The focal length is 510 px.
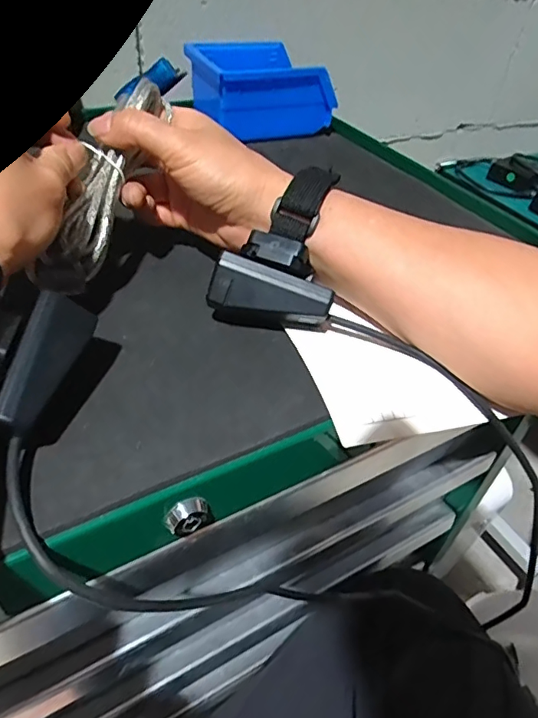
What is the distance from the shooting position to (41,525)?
0.208 metres

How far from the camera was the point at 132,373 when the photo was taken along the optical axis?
28.0cm

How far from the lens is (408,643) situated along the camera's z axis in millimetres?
399

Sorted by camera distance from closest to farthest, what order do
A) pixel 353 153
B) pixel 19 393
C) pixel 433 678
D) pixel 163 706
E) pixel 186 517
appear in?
pixel 19 393, pixel 186 517, pixel 433 678, pixel 163 706, pixel 353 153

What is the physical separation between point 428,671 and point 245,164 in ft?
1.276

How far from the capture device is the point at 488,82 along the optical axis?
2.955 feet

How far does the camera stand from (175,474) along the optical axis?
0.753 ft

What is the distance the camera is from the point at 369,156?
53.8 centimetres

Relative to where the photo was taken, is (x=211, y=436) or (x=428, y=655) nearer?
(x=211, y=436)

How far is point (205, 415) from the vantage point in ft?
0.839

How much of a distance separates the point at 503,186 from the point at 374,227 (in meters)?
0.674

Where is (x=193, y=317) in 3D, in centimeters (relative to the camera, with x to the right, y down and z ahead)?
(-4.7, -2.6, 32.2)

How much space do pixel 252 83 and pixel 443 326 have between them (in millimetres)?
358

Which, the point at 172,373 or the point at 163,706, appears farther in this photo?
the point at 163,706

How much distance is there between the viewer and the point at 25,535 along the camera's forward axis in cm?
20.3

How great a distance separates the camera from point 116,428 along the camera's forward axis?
0.248 m

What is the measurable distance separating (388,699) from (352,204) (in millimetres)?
360

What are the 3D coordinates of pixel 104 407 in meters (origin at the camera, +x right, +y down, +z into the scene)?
(-0.083, 0.025, 0.259)

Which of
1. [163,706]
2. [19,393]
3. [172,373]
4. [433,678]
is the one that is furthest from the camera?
[163,706]

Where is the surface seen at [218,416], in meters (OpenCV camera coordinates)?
(-0.026, 0.029, 0.257)

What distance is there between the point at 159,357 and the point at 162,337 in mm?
18

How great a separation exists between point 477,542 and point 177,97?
1.052 metres

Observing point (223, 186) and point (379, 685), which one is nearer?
point (223, 186)
